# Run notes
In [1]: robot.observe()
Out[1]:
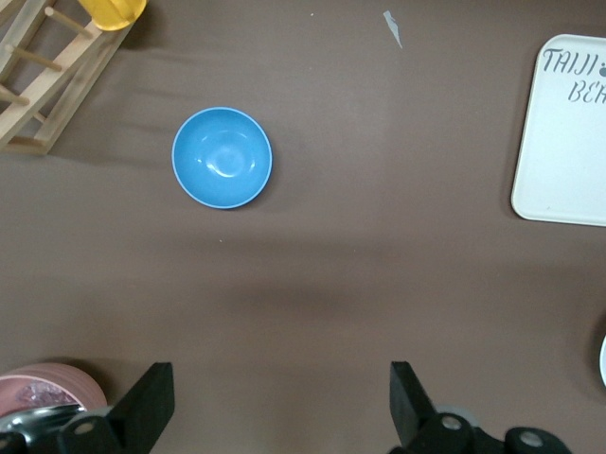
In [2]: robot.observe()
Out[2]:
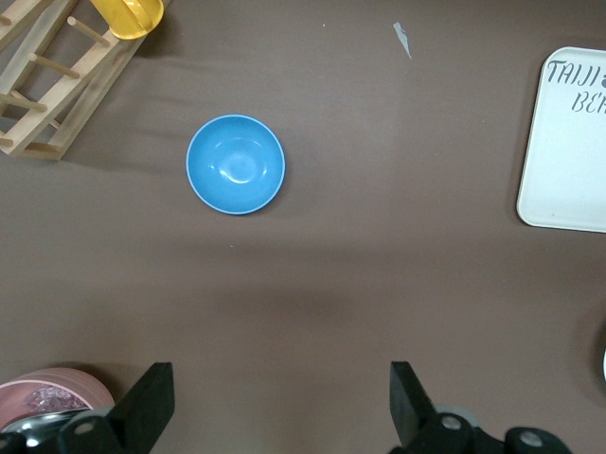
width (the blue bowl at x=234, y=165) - 13.6 centimeters
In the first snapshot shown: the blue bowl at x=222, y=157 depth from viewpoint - 53.3 centimeters
